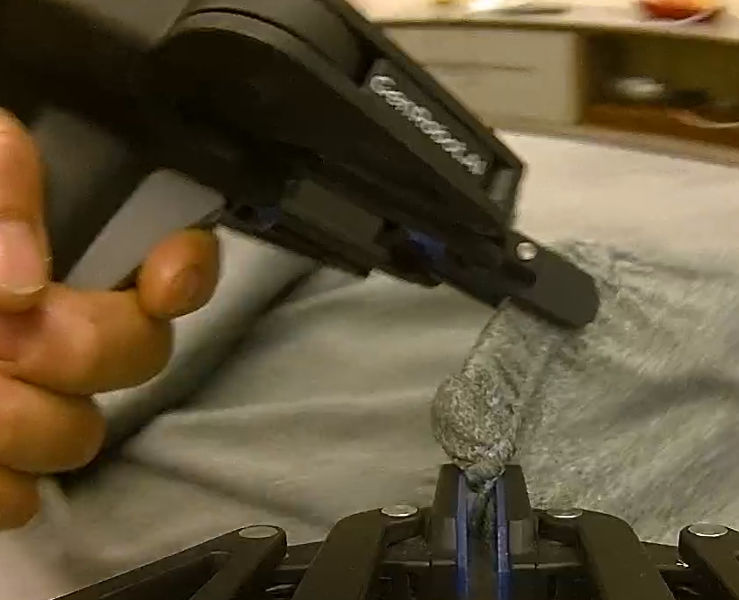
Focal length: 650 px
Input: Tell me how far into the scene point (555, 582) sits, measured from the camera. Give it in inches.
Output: approximately 3.4 inches
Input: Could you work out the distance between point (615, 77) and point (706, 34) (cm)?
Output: approximately 26.9 centimeters
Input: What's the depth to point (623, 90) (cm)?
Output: approximately 148.6 centimeters
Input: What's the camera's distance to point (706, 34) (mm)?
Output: approximately 1265 millimeters
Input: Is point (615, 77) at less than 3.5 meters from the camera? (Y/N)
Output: Y
